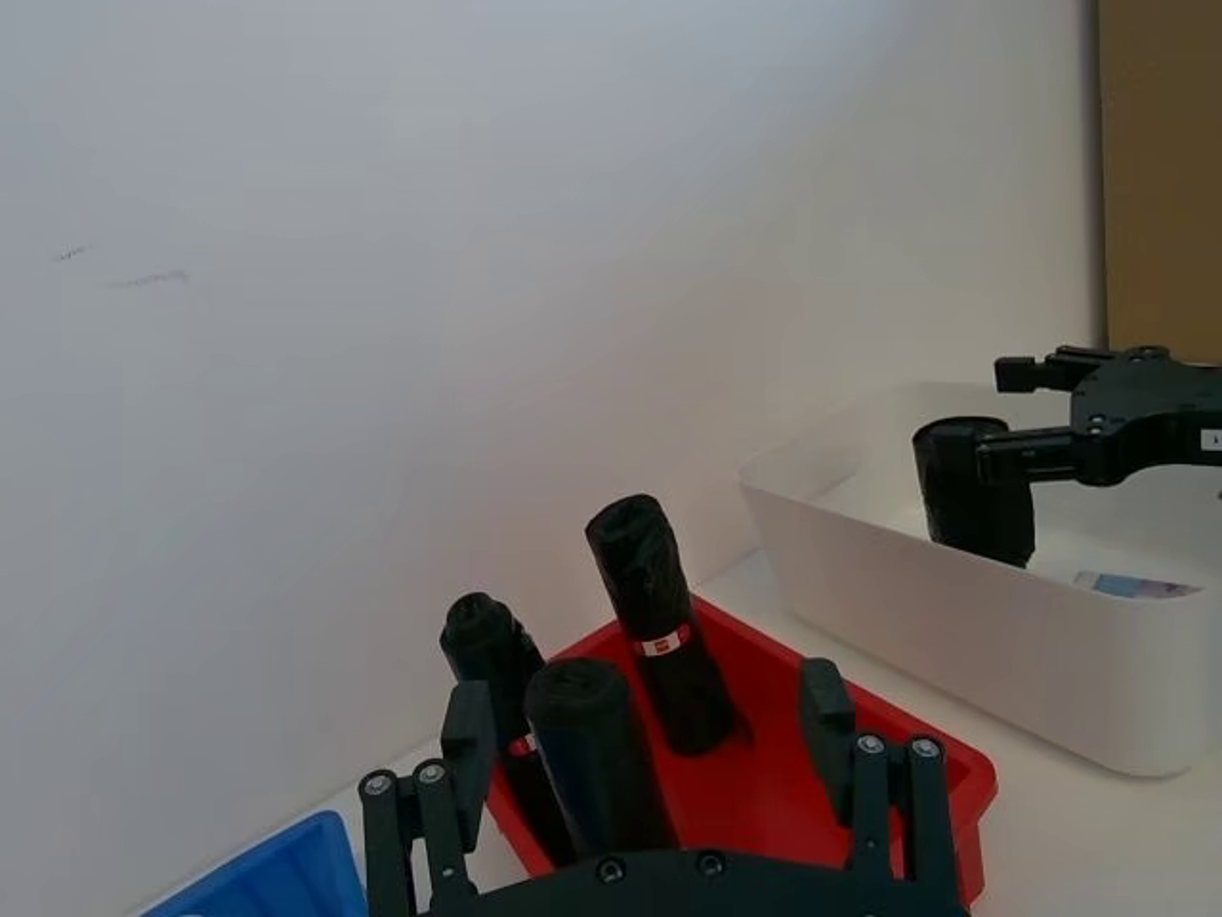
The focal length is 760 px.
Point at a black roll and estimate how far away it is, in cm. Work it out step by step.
Location: (589, 751)
Edges: (546, 773), (645, 744)
Size in the image = √((645 − 546)² + (773 − 744)²) = 103 px
Physical size ≈ 3.9 cm
Depth = focal length × physical size / size in the image = 760 × 3.9 / 103 = 28.8 cm
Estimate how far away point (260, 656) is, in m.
0.470
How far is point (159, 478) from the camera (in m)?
0.426
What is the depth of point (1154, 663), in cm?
31.8
